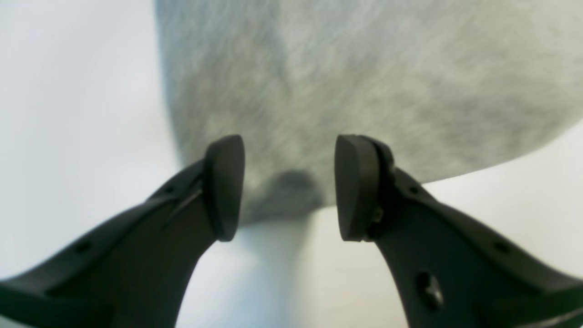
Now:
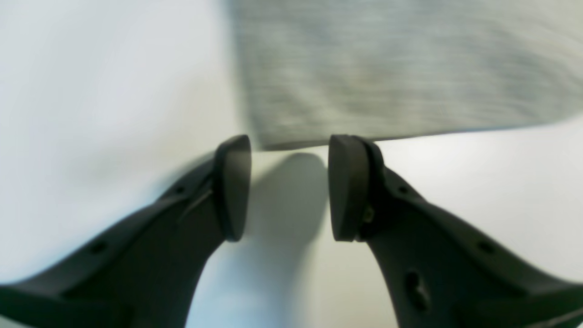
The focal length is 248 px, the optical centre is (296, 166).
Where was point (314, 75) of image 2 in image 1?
hidden
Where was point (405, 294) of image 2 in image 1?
on the gripper
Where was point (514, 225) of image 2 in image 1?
hidden
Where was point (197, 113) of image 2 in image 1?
hidden
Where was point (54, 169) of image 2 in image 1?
hidden
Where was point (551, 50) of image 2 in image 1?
[476, 95]
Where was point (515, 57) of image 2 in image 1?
[439, 109]
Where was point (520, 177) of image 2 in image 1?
hidden
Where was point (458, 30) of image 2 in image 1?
[377, 94]
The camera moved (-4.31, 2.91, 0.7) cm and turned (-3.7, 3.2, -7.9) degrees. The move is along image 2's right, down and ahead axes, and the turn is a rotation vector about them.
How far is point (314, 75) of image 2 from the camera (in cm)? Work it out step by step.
In image 1: hidden, so can't triangulate
Depth by eye ≈ 11.8 cm
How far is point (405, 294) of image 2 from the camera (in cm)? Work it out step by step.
In image 1: it moves with the camera, so can't triangulate
Depth by eye ≈ 7.3 cm
